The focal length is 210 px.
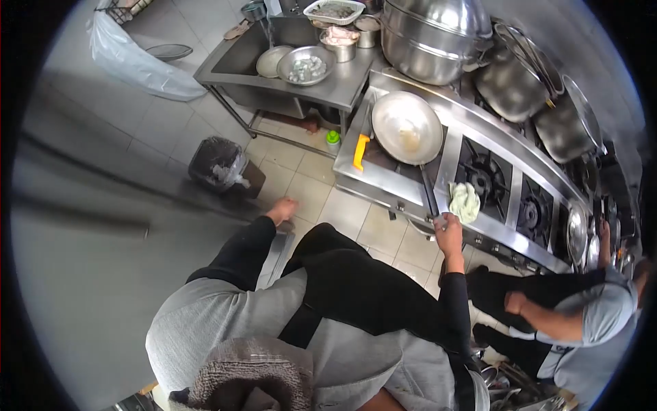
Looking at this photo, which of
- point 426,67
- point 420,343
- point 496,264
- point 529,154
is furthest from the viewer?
point 496,264

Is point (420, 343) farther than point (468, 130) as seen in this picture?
No

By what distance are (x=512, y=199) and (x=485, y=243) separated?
24.7 centimetres

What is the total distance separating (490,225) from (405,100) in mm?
608

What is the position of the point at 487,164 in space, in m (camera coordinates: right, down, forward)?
(0.678, -0.198, 0.745)

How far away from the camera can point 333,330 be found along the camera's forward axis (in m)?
0.188

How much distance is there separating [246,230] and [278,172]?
1208 mm

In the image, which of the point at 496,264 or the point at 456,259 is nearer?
the point at 456,259

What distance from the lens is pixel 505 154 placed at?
0.715m

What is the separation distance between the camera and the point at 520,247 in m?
0.684

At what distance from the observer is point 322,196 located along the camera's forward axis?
151.2 centimetres

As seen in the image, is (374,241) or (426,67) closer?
(426,67)

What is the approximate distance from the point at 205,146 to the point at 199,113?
240 mm

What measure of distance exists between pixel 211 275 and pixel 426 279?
4.712ft

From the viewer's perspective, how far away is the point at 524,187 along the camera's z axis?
690 millimetres

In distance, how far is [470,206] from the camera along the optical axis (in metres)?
0.652

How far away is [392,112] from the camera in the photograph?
69.0 cm

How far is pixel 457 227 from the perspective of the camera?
0.509m

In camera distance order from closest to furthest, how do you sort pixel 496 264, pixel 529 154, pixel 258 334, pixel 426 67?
pixel 258 334 < pixel 426 67 < pixel 529 154 < pixel 496 264

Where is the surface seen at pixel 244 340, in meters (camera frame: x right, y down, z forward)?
(-0.060, 0.087, 0.110)

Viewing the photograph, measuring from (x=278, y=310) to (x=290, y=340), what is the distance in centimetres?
3.4

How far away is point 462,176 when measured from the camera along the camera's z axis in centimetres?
72.5

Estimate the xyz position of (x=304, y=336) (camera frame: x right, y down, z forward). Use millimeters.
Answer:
(-28, 115, 164)
